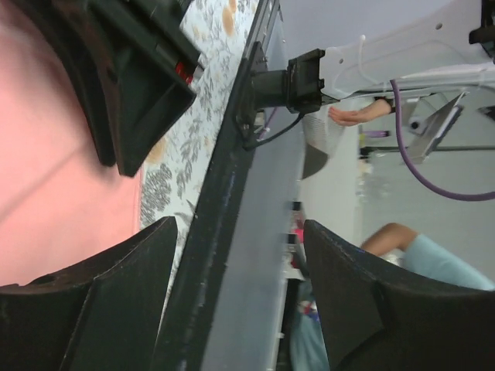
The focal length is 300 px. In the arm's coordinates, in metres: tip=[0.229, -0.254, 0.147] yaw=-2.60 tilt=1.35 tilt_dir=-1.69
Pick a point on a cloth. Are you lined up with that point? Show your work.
Cloth: at (67, 208)
Going straight down, the gripper lands at: (51, 215)
Gap right in the image ≈ 0.011 m
Gap up in the image ≈ 0.004 m
Image right, in the arm's axes = (cos(yaw), sin(yaw)) = (cos(-2.60), sin(-2.60)) = (-0.857, -0.516)
Image up, in the arm's axes = (-sin(yaw), cos(yaw)) = (0.516, -0.857)
Move = gap right × image right + gap up × image up = 0.011 × (-0.857, -0.516) + 0.004 × (0.516, -0.857) = (-0.007, -0.009) m
Target = tip + move = (0.229, -0.254) + (-0.007, -0.009) = (0.222, -0.263) m
Length of the move = √((-0.007)² + (-0.009)²) = 0.011 m
Lined up (within 0.02 m)? 0.011 < 0.02, so yes
